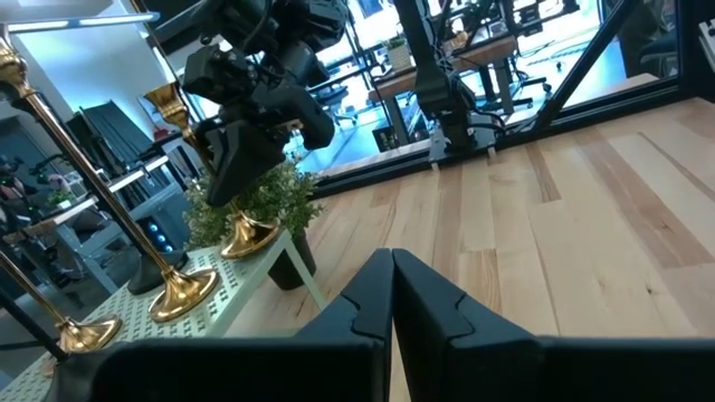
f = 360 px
Please tell me the depth of the spot at pixel (x=603, y=313) as seen from the camera. [cm]
31.9 centimeters

Could you tell me how far apart the spot at pixel (x=146, y=156) and the spot at pixel (x=158, y=64) really are in cm?
167.0 centimeters

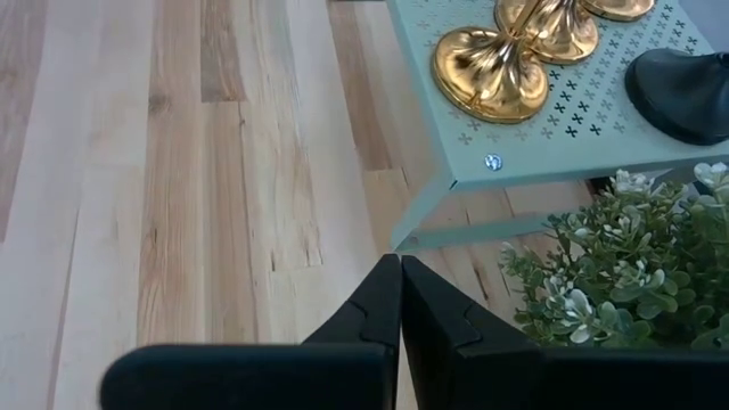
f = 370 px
Please tell me the depth of the spot at pixel (x=517, y=115) as seen from the camera. [cm]
18.9 centimeters

Could you tell me how far apart the spot at pixel (x=70, y=125) and the spot at pixel (x=517, y=115) really are in cm?
34.0 centimeters

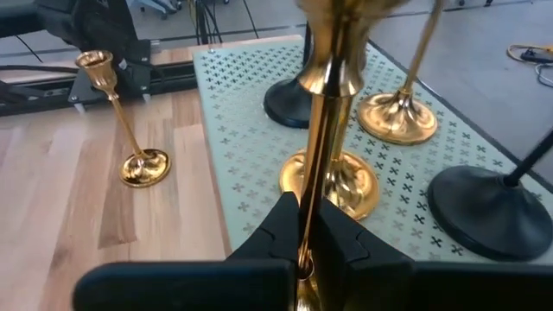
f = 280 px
Please tell me the depth of the spot at pixel (x=469, y=27) as seen from the camera. [cm]
288.4 centimeters

Could you tell me how far apart the spot at pixel (x=505, y=85) and the spot at pixel (x=32, y=199) really are in cm?
277.3 centimeters

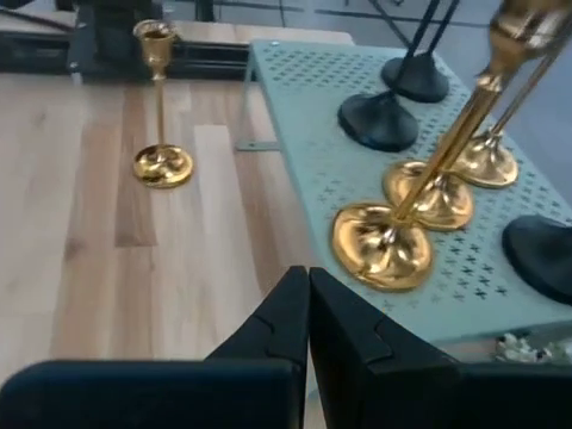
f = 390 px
Please tell me the depth of the spot at pixel (x=184, y=341) as seen from the camera. [cm]
31.7 centimeters

Could you tell me how far apart the spot at pixel (x=184, y=341) and the spot at pixel (x=48, y=249) really are in cm?
15.4 centimeters

